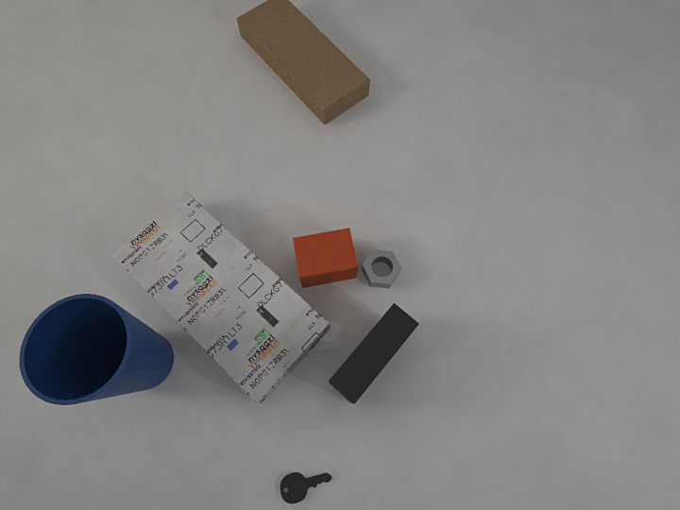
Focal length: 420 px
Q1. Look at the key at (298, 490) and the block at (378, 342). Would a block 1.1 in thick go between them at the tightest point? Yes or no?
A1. Yes.

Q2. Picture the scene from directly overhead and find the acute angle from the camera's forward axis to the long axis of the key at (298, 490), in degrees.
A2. 75

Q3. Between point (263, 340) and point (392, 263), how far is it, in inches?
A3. 5.4

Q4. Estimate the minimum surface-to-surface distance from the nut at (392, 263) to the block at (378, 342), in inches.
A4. 1.1

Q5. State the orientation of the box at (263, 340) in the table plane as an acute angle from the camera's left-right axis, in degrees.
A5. 42

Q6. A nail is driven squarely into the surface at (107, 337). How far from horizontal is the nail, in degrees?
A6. 6

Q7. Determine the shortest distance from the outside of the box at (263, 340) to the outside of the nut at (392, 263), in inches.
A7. 2.2

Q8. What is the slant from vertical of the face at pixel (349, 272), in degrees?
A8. 1

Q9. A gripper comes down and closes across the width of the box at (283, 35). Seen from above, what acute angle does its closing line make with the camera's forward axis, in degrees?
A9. 51

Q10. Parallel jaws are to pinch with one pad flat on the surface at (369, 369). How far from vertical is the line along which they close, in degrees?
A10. 0

